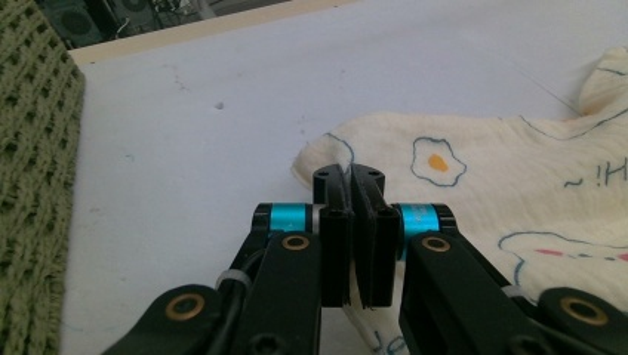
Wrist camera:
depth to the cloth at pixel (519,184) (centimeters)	13.0
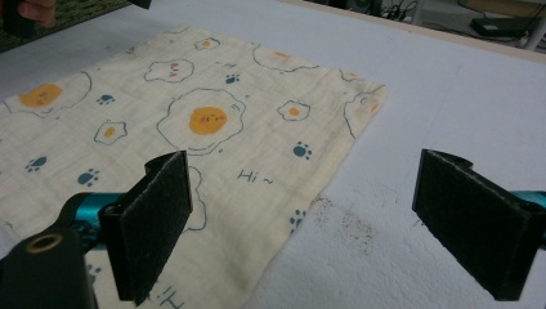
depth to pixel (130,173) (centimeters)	20.4
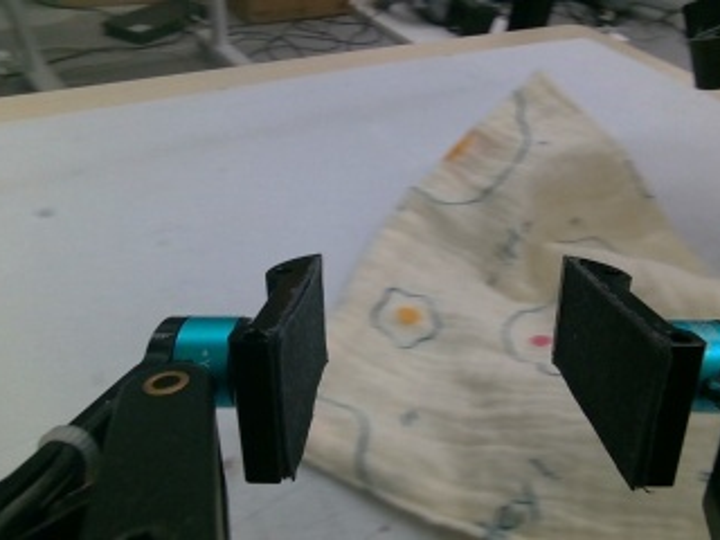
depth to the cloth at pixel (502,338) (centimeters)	20.0
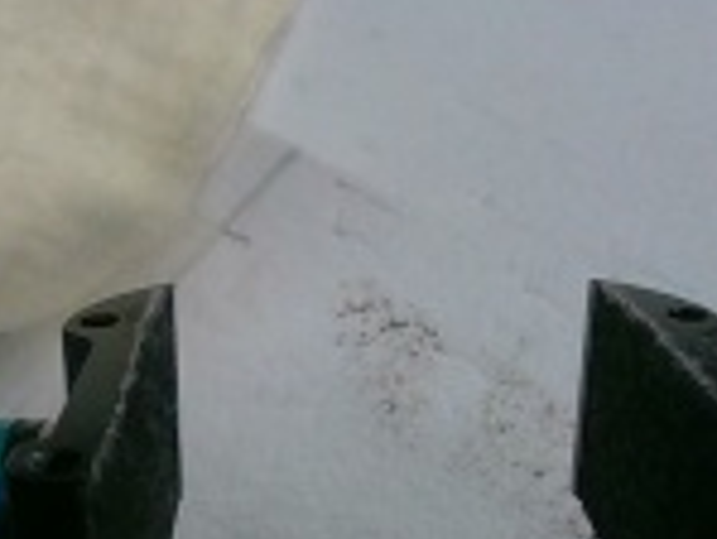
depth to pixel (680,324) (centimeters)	9.6
